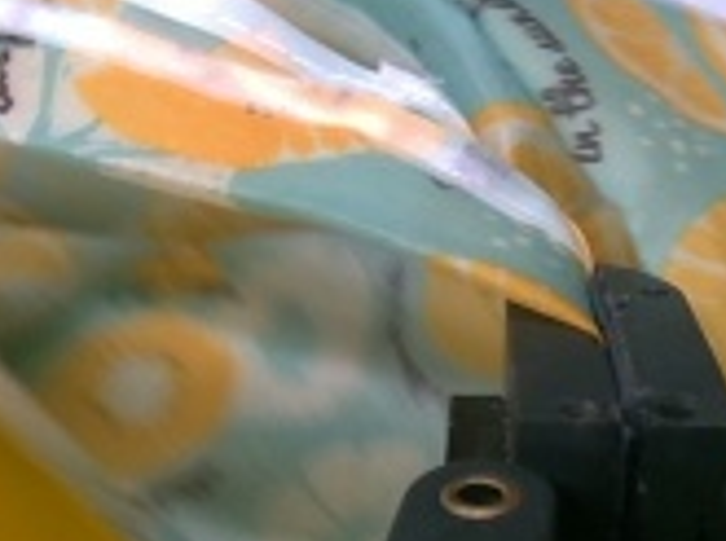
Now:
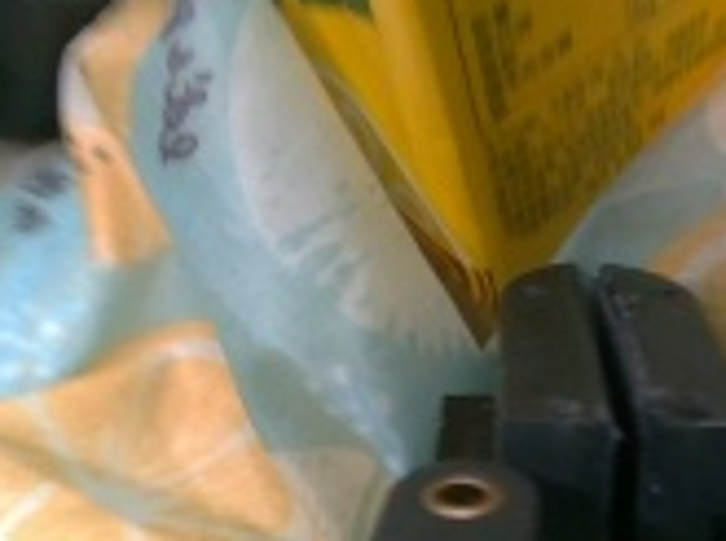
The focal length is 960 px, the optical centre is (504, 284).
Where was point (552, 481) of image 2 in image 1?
on the gripper
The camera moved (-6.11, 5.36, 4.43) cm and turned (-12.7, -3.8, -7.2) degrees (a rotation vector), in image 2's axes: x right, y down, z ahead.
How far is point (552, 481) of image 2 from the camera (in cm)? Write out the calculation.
Same point in image 1: it moves with the camera, so can't triangulate
Depth by eye ~ 7.3 cm
